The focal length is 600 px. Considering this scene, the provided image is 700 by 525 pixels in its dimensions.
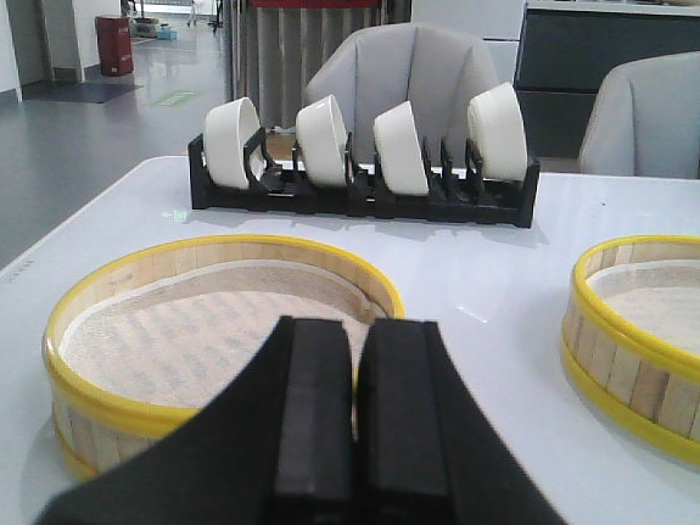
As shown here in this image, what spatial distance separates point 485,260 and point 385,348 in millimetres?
529

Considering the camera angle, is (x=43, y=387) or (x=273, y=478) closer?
(x=273, y=478)

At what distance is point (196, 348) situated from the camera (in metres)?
0.411

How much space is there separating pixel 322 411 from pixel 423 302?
45.0cm

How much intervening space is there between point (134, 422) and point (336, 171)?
1.491 feet

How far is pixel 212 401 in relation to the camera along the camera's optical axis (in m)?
0.085

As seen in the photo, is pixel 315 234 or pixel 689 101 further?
pixel 689 101

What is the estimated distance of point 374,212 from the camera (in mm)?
705

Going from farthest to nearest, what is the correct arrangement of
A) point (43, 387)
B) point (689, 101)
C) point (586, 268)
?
1. point (689, 101)
2. point (586, 268)
3. point (43, 387)

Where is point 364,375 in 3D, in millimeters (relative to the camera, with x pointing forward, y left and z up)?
(103, -3, -19)

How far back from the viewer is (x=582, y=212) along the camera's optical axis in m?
0.750

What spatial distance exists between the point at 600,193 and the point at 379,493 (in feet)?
2.732

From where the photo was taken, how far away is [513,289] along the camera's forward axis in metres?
0.560

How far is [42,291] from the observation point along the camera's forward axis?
1.721ft

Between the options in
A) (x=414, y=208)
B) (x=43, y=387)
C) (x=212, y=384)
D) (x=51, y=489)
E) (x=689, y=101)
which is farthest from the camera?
(x=689, y=101)

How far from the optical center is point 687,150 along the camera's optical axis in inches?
40.77

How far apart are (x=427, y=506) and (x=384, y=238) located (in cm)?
58.9

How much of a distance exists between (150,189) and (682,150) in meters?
0.883

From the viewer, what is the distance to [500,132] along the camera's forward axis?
2.224 ft

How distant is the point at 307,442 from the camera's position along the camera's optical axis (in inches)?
3.16

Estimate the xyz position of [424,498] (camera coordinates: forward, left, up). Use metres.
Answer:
(0.072, -0.009, -0.028)

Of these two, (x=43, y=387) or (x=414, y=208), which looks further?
(x=414, y=208)

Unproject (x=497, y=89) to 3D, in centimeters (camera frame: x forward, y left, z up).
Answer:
(69.6, -17.5, 20.5)
